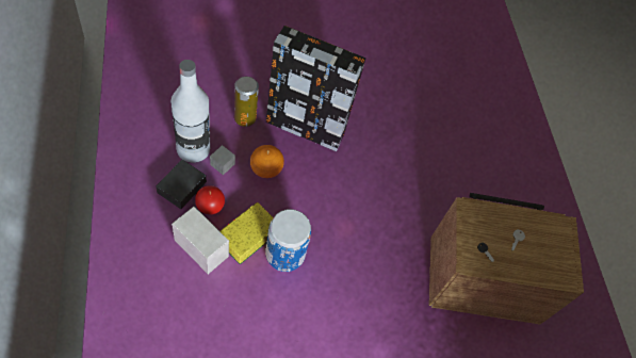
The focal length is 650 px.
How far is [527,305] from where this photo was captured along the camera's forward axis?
4.303ft

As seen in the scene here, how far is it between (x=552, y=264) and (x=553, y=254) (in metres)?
0.024

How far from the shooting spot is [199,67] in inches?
63.95

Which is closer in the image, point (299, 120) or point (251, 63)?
point (299, 120)

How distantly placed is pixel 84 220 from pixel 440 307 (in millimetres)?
1224

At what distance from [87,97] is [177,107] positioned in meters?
1.119

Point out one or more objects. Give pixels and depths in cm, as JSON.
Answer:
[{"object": "jar", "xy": [288, 240], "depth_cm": 127.2}, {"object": "box", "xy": [312, 87], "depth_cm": 138.8}, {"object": "cube", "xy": [222, 160], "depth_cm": 145.6}]

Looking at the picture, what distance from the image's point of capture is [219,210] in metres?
1.415

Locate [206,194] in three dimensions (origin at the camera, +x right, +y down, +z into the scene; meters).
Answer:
(-0.238, 0.032, 1.389)

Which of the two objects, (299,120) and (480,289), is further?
(299,120)

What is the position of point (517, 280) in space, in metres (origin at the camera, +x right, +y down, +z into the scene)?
(0.379, 0.193, 1.228)

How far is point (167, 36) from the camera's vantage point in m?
1.660

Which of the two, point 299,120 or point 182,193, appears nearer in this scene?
point 182,193

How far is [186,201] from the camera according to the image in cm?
143.0

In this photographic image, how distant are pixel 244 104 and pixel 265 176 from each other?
0.561 feet

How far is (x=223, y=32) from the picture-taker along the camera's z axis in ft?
5.546

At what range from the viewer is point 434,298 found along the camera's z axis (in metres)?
1.353

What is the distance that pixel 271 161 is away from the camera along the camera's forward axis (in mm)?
1438
